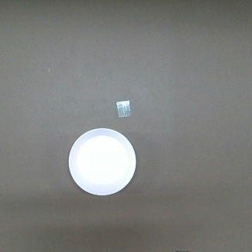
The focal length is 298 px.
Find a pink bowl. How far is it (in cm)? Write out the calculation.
Position in the image: (102, 162)
Opposite edges: (68, 162), (136, 162)
Span in the image = 136 - 68 = 68 px
Actual span ≈ 12.5 cm
Depth = focal length * actual span / span in the image = 298 * 12.5 / 68 = 54.8 cm
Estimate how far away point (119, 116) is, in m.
0.569
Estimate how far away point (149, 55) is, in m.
0.565
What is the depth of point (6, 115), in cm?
56.4
